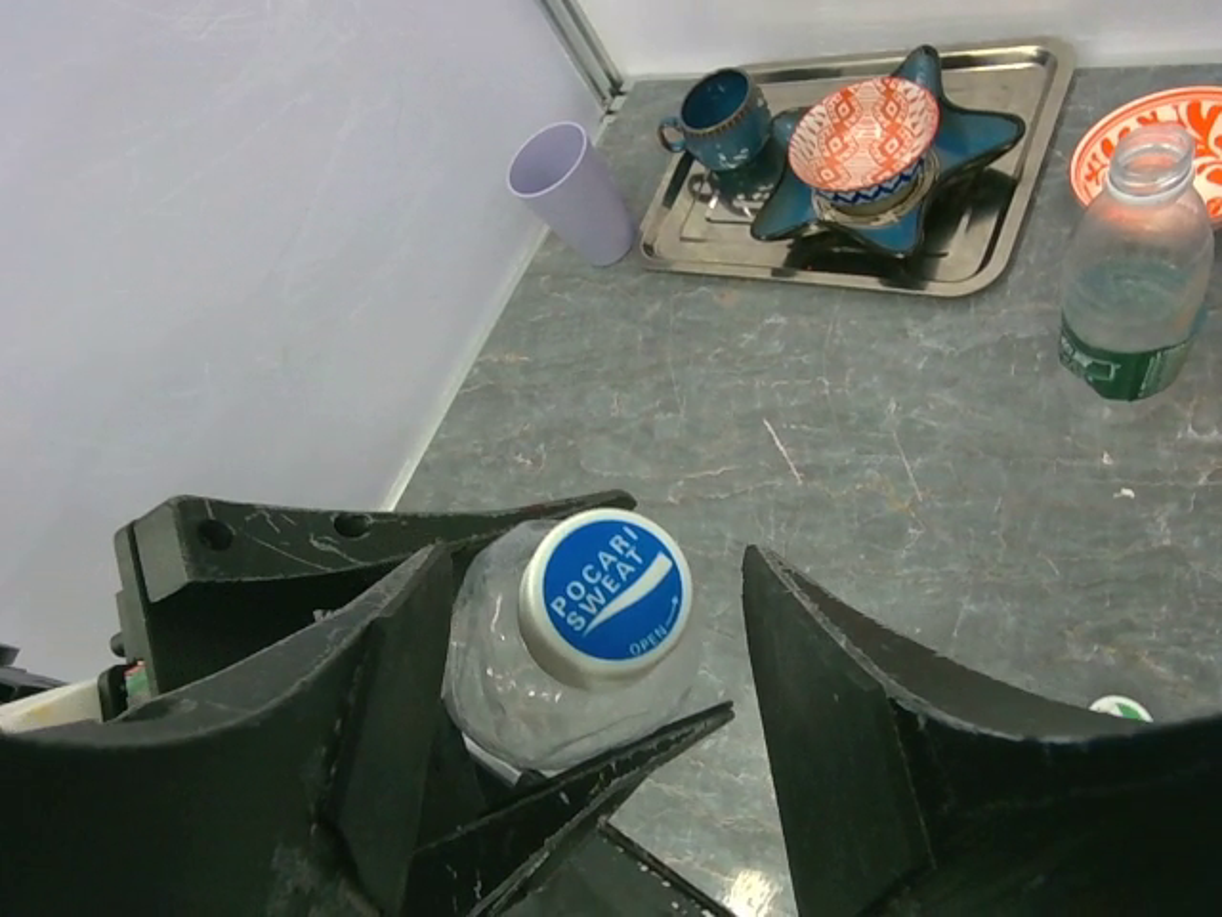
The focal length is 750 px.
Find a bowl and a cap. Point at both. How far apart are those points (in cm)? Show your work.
Bowl: pixel (860, 148), depth ≈ 64.3 cm
Cap: pixel (604, 602), depth ≈ 13.0 cm
Difference in the image plane ≈ 36.7 cm
Depth difference = 64.3 - 13.0 = 51.3 cm
Total distance = sqrt(difference in the image plane^2 + depth difference^2) = sqrt(36.7^2 + 51.3^2) = 63.1 cm
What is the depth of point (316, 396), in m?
0.761
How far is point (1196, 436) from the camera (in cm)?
46.3
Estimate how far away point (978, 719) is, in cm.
6.8
